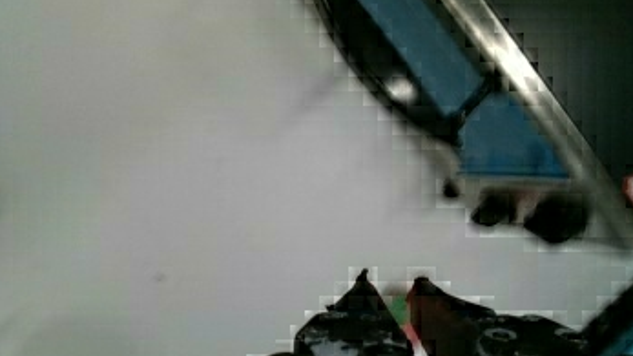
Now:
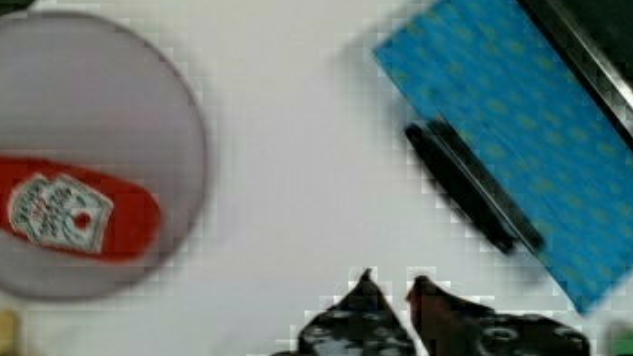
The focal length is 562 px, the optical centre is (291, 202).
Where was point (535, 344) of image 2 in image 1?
on the gripper
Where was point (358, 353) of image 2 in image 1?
on the gripper
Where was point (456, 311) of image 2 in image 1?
on the gripper
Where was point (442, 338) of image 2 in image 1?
on the gripper
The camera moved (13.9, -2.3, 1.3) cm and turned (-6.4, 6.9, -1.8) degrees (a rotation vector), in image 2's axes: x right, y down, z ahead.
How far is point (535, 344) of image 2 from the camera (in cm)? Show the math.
In image 1: it moves with the camera, so can't triangulate
Depth ≈ 12.0 cm
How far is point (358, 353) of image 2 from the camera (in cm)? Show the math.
In image 1: it moves with the camera, so can't triangulate
Depth ≈ 11.1 cm
